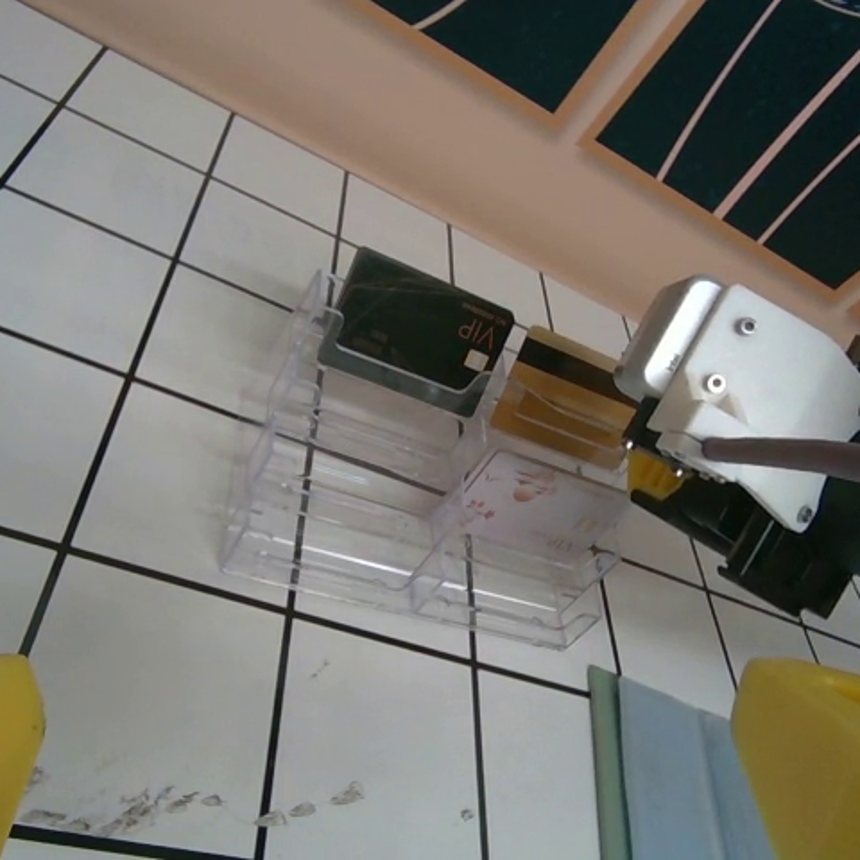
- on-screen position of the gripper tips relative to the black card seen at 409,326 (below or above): Below.
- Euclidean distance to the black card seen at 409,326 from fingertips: 23.7 centimeters.
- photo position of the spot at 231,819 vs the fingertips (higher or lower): Lower.
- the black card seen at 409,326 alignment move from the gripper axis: Right: 1.1 centimeters, then down: 2.5 centimeters.
